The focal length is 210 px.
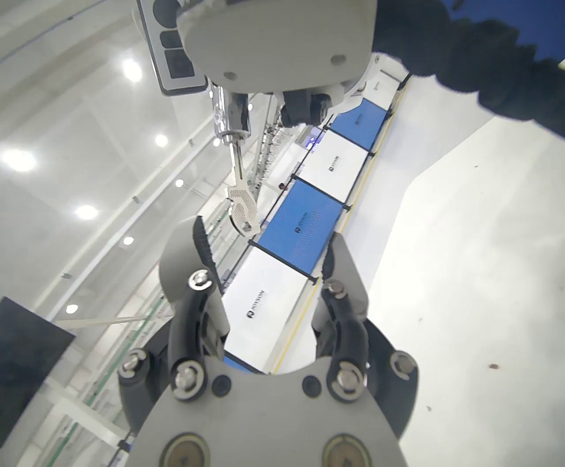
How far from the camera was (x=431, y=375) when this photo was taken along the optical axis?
0.882 feet

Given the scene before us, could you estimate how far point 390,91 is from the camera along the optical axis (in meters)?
4.584

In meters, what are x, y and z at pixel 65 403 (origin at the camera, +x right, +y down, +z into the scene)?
(-3.423, 2.790, 3.138)

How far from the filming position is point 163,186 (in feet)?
14.447

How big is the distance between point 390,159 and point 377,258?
6.667 feet

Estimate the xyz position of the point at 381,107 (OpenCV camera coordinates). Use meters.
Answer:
(2.412, -2.805, 4.428)

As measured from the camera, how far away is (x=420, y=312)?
1.149 feet

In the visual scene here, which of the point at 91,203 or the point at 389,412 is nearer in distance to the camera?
the point at 389,412

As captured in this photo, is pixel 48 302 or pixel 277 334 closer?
pixel 277 334

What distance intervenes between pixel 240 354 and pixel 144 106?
163.40 inches

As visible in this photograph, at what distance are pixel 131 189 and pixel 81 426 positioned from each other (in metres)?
4.404

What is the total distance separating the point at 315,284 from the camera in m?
3.014

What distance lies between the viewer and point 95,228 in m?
3.722

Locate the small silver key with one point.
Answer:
(241, 208)

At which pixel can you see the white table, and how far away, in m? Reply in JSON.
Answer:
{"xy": [463, 273], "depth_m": 0.313}

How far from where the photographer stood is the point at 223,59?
63 mm

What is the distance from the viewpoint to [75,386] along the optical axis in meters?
3.946

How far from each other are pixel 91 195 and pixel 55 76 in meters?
1.718

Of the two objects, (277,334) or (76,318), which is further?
(76,318)
